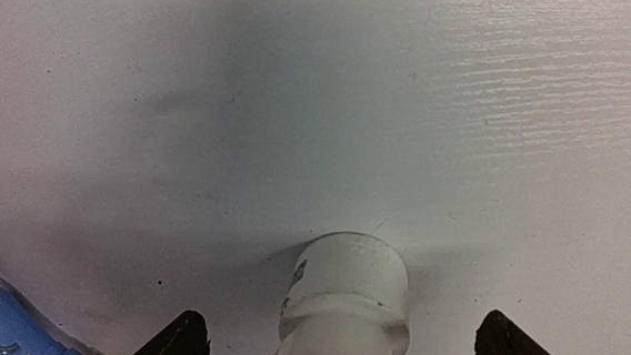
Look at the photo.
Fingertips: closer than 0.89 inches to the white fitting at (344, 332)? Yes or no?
Yes

